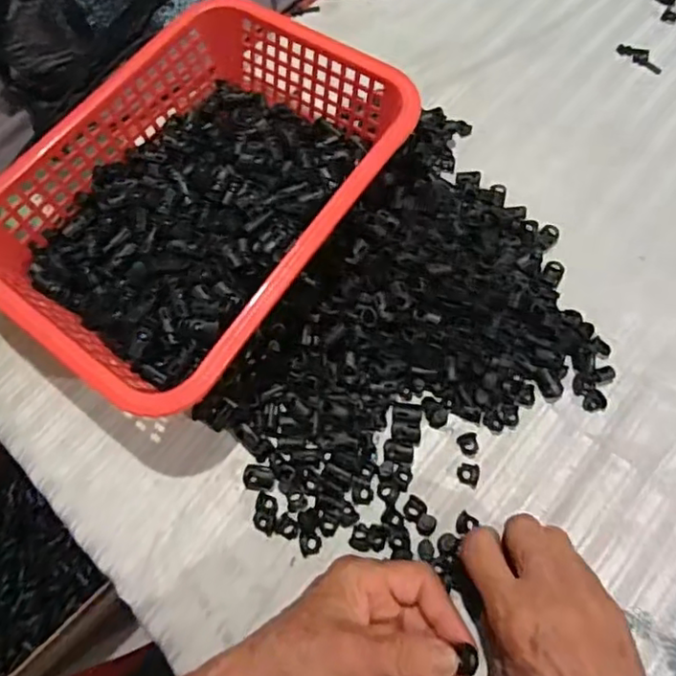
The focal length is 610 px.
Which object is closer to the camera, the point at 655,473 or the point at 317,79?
the point at 655,473

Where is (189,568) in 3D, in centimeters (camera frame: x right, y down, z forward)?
(-9.3, 13.9, 40.1)

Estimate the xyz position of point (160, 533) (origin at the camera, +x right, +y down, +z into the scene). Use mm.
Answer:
(-114, 121, 408)

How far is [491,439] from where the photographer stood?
0.431 m

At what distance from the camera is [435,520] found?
41.1 centimetres

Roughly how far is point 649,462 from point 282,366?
245 mm

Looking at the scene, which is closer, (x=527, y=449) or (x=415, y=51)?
(x=527, y=449)

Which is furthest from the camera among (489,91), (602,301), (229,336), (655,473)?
(489,91)

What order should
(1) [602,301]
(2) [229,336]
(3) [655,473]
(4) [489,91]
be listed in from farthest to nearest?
(4) [489,91] → (1) [602,301] → (3) [655,473] → (2) [229,336]

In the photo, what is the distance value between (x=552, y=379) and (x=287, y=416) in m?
0.183

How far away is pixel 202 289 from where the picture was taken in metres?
0.400

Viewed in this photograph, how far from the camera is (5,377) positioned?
0.440 m

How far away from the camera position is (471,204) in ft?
1.546

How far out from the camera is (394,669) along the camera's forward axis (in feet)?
1.082

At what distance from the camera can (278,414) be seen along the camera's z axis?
428mm

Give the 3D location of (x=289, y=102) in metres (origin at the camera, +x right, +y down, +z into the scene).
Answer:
(-0.042, -0.203, 0.503)

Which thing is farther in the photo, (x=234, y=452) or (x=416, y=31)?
(x=416, y=31)

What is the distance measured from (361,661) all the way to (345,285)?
8.58 inches

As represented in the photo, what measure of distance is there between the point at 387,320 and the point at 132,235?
199 millimetres

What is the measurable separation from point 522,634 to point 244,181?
332 mm

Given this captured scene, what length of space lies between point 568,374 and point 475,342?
0.225 ft

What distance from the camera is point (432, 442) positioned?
429mm

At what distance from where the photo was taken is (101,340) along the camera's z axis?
0.410 meters
